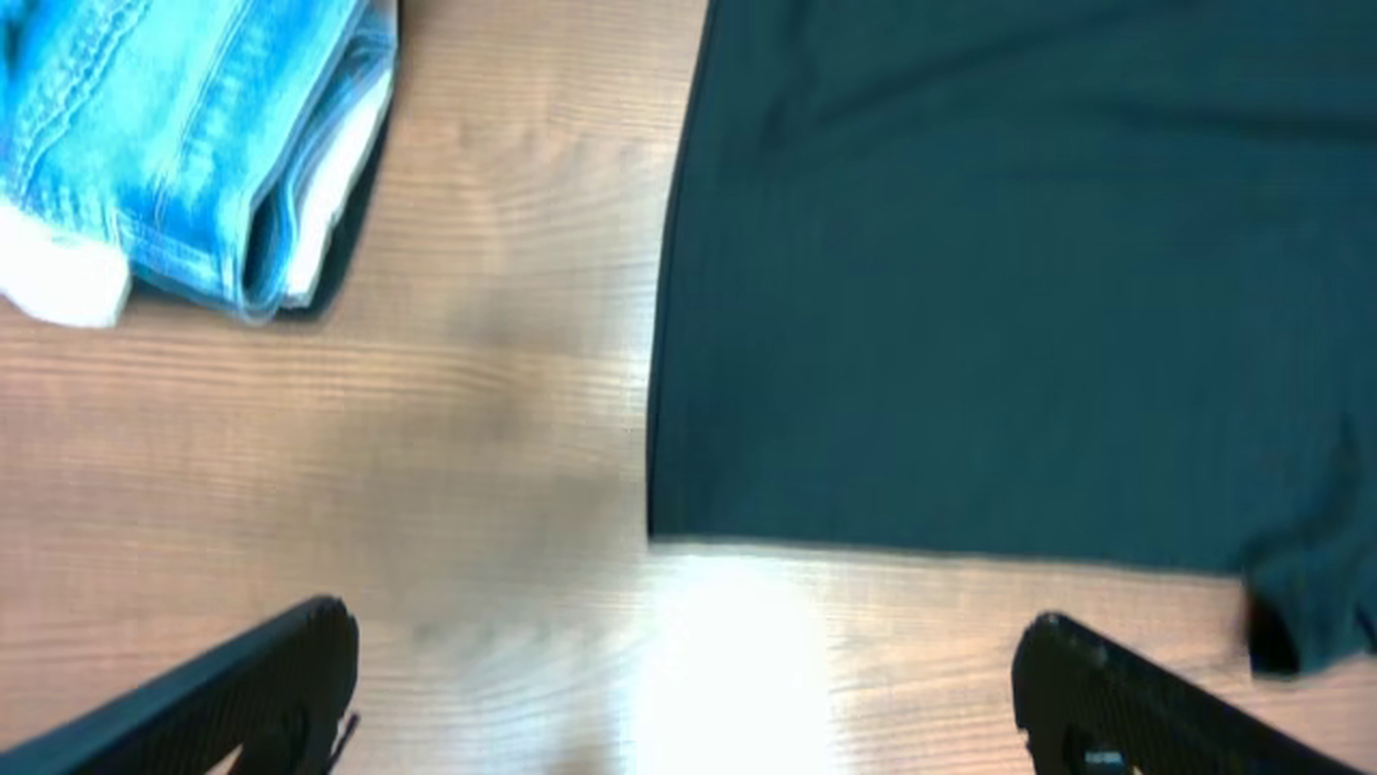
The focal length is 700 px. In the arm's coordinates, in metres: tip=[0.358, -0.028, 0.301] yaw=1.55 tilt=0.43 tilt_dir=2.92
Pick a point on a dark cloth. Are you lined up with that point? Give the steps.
Dark cloth: at (1016, 330)
Spot straight below the gripper: (637, 427)
Error right in the image ≈ 0.225 m
Error up in the image ≈ 0.060 m
Image right, in the arm's axes = (cos(yaw), sin(yaw)) = (cos(1.55), sin(1.55)) = (0.021, 1.000)
Image up, in the arm's axes = (-sin(yaw), cos(yaw)) = (-1.000, 0.021)
Move = error right × image right + error up × image up = 0.225 × (0.021, 1.000) + 0.060 × (-1.000, 0.021) = (-0.055, 0.226) m
Target = tip + move = (0.358, -0.028) + (-0.055, 0.226) = (0.303, 0.198) m
Distance to move = √((-0.055)² + 0.226²) = 0.233 m
Lined up (within 0.02 m)? 0.233 ≥ 0.02, so no
